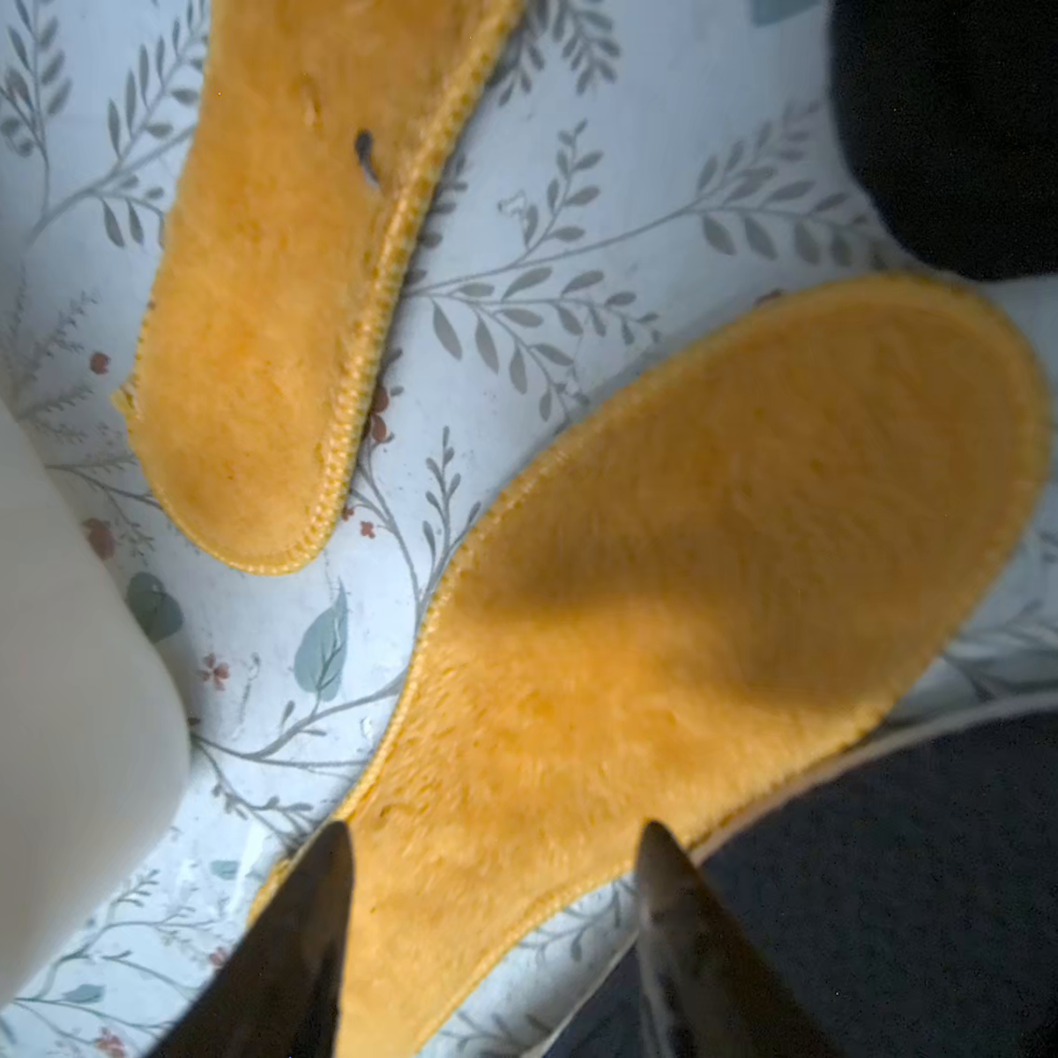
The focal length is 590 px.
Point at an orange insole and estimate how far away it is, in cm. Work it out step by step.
Position in the image: (687, 551)
Edges: (521, 472), (754, 800)
Apparent span = sqrt((754 - 521)^2 + (800 - 472)^2) = 402 px
True span: about 7.7 cm
Depth = focal length * true span / apparent span = 590 * 7.7 / 402 = 11.3 cm
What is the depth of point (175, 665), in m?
0.17
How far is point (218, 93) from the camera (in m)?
0.12
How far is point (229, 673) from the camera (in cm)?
16.4
